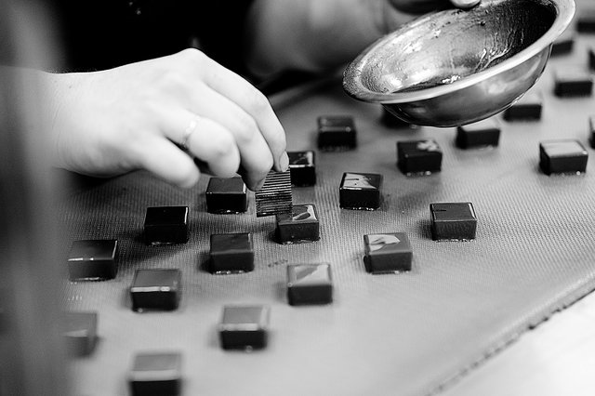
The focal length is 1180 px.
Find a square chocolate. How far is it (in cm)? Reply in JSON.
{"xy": [92, 259], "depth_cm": 58.3}
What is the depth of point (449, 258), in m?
0.592
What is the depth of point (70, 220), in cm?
63.9
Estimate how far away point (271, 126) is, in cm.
59.0
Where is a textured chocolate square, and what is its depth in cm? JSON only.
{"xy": [562, 156], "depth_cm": 66.6}
